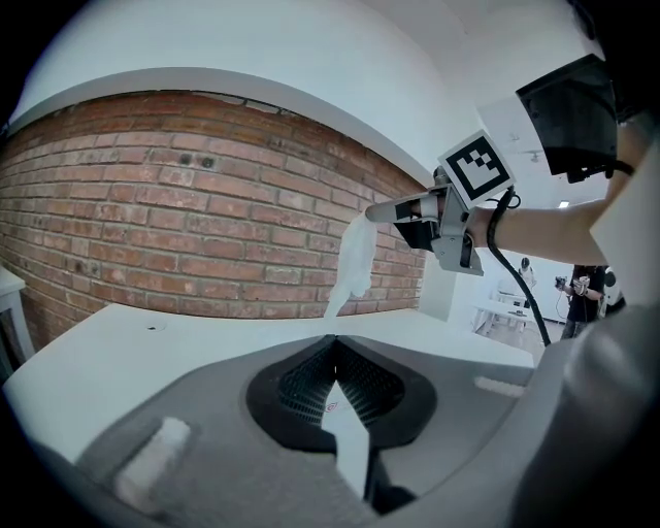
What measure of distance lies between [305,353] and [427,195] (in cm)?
19.4

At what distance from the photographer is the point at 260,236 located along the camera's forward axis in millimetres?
418

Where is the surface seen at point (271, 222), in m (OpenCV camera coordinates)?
(-0.173, -0.118, 0.428)

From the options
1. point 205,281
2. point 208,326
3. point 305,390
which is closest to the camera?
point 305,390

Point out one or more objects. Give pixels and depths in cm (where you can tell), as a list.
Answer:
- brick wall (155, 207)
- wet wipe (356, 256): 23.5 cm

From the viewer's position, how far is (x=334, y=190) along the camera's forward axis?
508 millimetres

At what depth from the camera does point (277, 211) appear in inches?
16.95

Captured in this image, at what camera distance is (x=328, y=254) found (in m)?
0.525

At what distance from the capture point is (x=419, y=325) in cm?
56.8

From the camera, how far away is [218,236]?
14.32 inches

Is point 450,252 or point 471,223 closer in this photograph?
point 471,223

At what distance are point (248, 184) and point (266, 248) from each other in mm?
192

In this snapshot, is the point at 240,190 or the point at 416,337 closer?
the point at 240,190

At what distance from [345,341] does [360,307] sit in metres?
0.547

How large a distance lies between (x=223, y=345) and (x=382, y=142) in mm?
742

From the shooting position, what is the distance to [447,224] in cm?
14.3

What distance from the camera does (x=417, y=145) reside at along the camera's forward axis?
1.594ft

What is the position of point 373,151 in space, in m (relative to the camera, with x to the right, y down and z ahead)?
(0.163, -0.428, 0.511)
